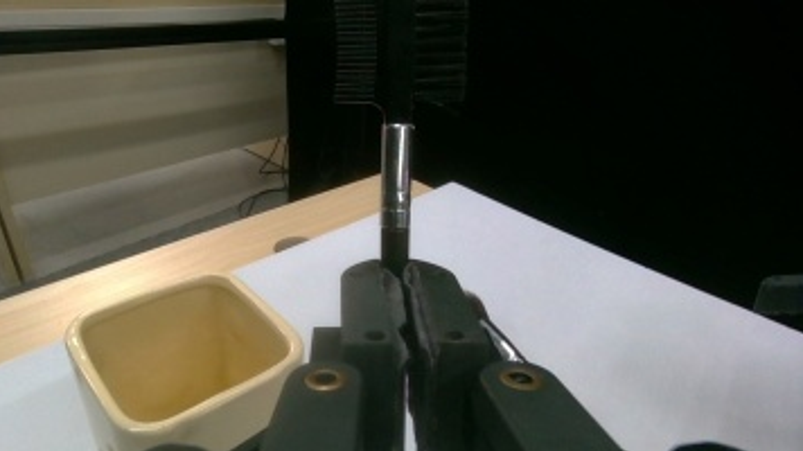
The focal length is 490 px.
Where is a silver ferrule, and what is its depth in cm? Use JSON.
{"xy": [395, 138], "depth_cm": 10.6}
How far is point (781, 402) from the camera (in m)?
0.363
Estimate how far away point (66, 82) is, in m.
1.256
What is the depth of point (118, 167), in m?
1.463
